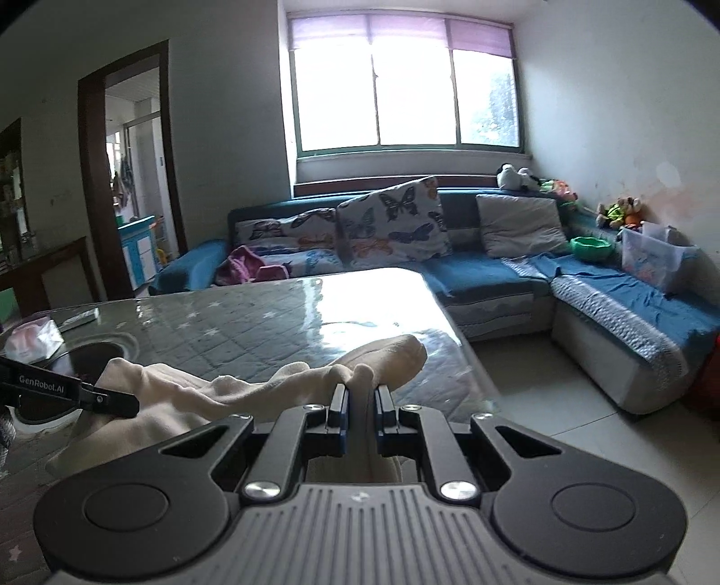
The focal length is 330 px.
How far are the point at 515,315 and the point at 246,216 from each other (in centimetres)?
171.1

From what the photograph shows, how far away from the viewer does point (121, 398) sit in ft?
0.61

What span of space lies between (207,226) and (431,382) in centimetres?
219.9

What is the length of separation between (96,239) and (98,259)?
0.573 feet

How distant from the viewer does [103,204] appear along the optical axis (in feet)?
6.69

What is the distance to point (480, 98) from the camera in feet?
8.45

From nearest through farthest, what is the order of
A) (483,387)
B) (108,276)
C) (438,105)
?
(483,387), (108,276), (438,105)

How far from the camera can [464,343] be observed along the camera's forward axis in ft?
1.38

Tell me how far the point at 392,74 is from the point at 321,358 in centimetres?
301.3

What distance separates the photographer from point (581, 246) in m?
1.66

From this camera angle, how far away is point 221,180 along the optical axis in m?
1.99

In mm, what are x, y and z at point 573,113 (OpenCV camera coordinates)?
(1676, -1603, 1914)

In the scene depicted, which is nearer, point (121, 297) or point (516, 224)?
point (516, 224)

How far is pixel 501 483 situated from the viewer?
6.2cm

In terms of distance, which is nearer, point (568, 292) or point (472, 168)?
point (568, 292)

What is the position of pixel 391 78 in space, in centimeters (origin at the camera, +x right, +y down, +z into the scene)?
(25.2, -211.5, 246.2)

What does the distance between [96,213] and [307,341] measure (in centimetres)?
272.0

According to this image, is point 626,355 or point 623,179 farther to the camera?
point 623,179

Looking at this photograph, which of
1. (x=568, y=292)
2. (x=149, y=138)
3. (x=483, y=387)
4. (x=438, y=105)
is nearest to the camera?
(x=483, y=387)

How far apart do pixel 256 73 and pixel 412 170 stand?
1512mm

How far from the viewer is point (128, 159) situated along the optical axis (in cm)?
322.9

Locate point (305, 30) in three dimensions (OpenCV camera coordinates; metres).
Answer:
(-0.514, -2.530, 2.152)

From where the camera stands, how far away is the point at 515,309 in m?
1.55
